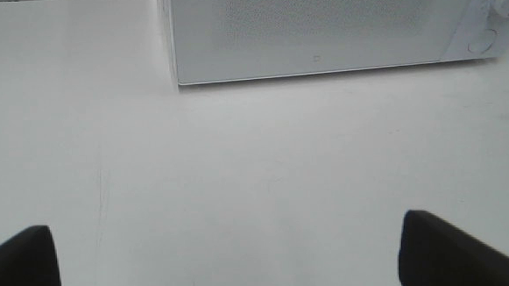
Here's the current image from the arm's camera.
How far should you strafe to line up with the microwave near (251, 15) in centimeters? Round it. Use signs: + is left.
-3
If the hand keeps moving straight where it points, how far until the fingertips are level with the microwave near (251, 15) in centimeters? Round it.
40
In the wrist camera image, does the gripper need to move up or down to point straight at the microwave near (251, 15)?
up
